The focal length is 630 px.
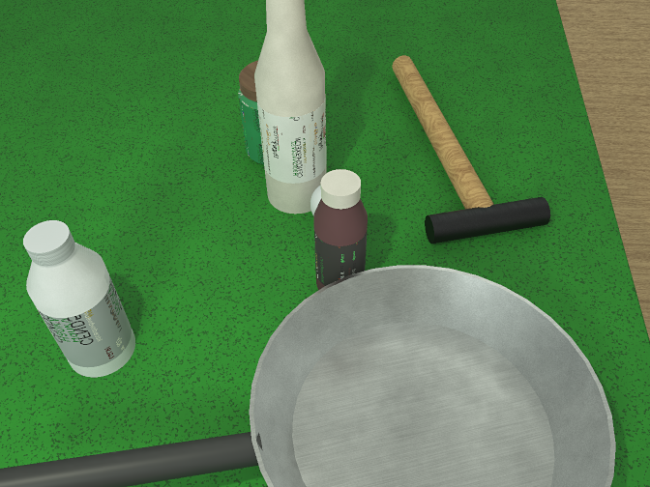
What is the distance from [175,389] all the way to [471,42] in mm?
593

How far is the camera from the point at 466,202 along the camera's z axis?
0.595 meters

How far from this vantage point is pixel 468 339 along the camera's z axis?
0.507 meters

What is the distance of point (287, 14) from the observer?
477 millimetres

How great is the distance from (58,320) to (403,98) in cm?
47.3

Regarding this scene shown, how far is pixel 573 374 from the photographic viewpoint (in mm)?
451

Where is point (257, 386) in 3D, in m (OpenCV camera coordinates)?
(-0.047, 0.100, 0.436)

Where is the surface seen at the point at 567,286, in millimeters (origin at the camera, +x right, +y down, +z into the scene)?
(208, 37, 548)

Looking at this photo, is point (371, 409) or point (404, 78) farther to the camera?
point (404, 78)

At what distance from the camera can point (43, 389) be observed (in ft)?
1.589

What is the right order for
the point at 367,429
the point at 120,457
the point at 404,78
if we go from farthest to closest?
1. the point at 404,78
2. the point at 367,429
3. the point at 120,457

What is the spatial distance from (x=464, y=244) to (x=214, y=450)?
30.1cm

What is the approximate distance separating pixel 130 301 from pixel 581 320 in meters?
0.382

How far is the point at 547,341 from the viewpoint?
0.470m

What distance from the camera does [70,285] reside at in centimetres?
42.1

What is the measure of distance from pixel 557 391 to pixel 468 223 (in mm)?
171

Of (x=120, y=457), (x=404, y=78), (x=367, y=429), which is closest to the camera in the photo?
(x=120, y=457)

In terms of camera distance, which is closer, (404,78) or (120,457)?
(120,457)

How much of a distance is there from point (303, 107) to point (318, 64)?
0.123 feet

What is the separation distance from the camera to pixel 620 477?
0.435 metres

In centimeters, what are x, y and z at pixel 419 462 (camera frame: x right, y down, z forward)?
(6.6, 15.3, 43.9)

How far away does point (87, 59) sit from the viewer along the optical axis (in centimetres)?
81.4
